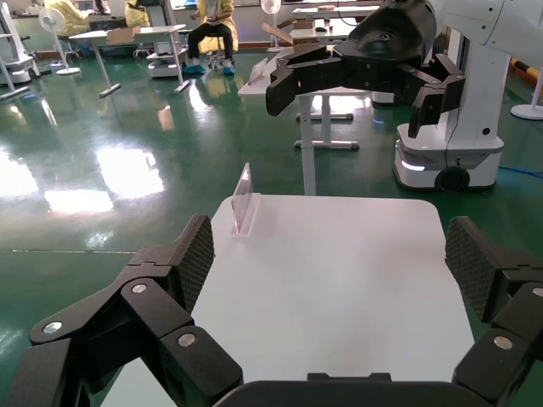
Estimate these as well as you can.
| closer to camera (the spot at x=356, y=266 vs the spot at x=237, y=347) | The spot at x=237, y=347. |
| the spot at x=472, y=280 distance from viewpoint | 129 mm. |
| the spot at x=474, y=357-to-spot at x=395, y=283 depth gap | 439 mm. |
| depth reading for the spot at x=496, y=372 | 70 mm. |
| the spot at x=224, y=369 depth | 79 mm. |
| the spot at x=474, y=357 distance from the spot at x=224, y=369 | 53 mm. |
